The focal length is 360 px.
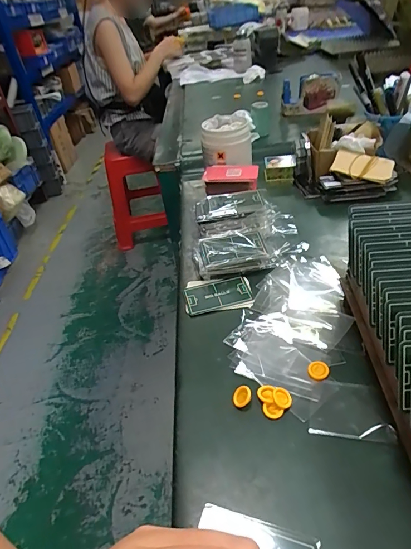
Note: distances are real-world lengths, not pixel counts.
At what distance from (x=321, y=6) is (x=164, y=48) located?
1125 mm

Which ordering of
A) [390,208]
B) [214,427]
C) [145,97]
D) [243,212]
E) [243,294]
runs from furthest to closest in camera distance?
[145,97], [243,212], [243,294], [390,208], [214,427]

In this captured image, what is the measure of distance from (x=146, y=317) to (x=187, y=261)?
105.9cm

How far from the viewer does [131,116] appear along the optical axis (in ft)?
5.812

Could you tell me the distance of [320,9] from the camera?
2.123 meters

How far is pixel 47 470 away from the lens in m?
1.088

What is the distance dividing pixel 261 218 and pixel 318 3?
220.4 centimetres

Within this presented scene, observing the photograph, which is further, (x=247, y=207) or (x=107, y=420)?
(x=107, y=420)

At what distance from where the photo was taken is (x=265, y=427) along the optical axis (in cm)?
32.5

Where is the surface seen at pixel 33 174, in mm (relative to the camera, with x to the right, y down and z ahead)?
(-1097, -634, 2406)

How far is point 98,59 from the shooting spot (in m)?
1.532

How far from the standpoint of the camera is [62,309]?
1683mm

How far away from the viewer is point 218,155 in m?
0.688

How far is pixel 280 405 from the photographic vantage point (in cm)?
33.3

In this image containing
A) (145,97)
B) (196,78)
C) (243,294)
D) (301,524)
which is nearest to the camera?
(301,524)

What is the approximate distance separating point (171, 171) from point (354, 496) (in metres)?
0.712

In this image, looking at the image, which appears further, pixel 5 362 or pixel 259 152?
pixel 5 362

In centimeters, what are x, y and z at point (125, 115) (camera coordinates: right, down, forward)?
(-37.6, -74.5, 177.1)

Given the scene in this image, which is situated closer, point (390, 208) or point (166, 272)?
point (390, 208)

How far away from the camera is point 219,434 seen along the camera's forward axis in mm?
327

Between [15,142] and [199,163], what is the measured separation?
1928 millimetres

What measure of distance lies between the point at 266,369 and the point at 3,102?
2.558 metres

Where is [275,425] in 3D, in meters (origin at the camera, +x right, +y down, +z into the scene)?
(0.065, 0.140, 0.325)
